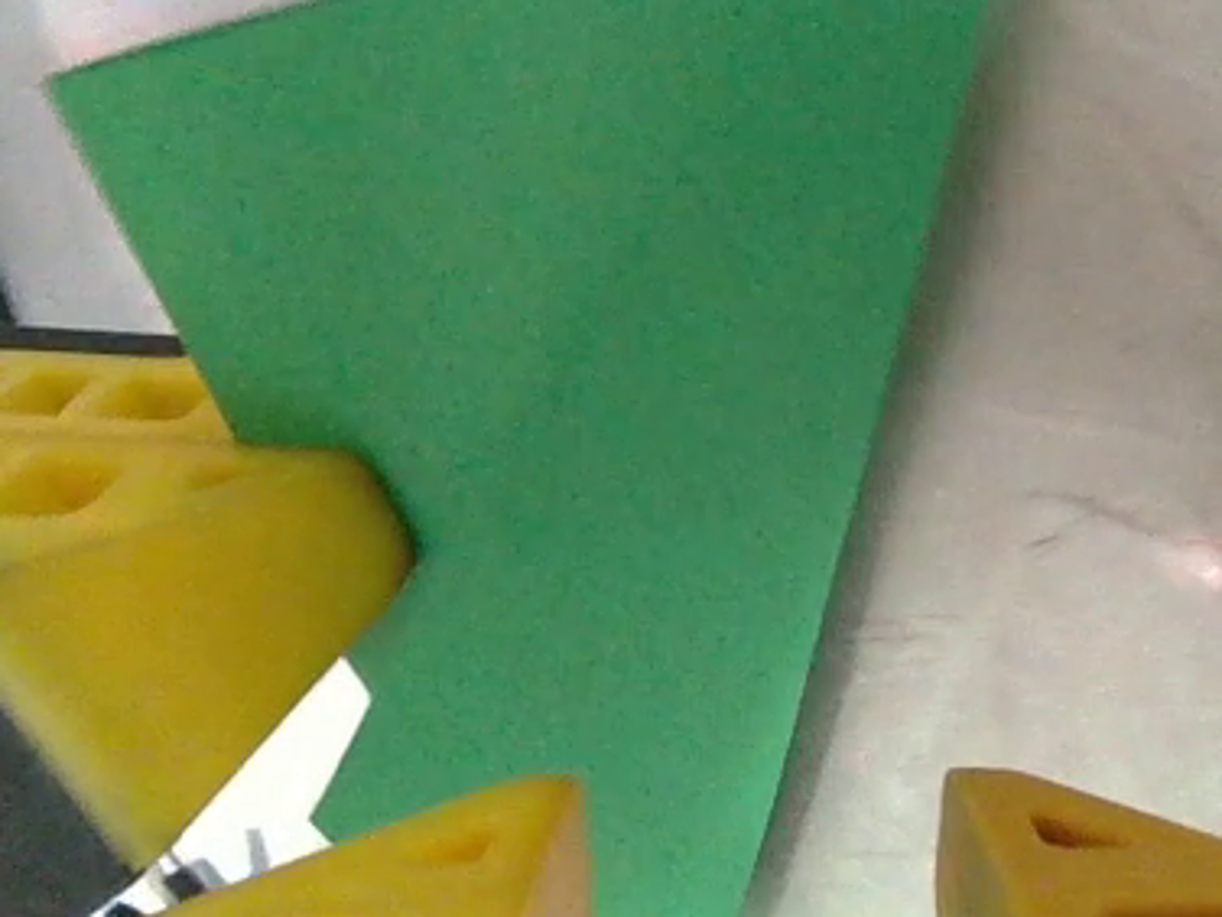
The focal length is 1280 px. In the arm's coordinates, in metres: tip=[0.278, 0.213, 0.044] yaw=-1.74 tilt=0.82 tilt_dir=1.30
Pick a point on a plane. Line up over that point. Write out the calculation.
Plane: at (589, 326)
Where the gripper would land: (1054, 642)
Gap right in the picture ≈ -0.035 m
Gap up in the picture ≈ 0.027 m
Picture right, in the arm's axes = (cos(yaw), sin(yaw)) = (cos(-1.74), sin(-1.74)) = (-0.168, -0.986)
Picture up, in the arm's axes = (-sin(yaw), cos(yaw)) = (0.986, -0.168)
Move = gap right × picture right + gap up × picture up = -0.035 × (-0.168, -0.986) + 0.027 × (0.986, -0.168) = (0.033, 0.030) m
New position = tip + move = (0.278, 0.213) + (0.033, 0.030) = (0.311, 0.243) m
Length of the move = √(0.033² + 0.030²) = 0.045 m
Already lined up (within 0.02 m)? 0.045 ≥ 0.02, so no
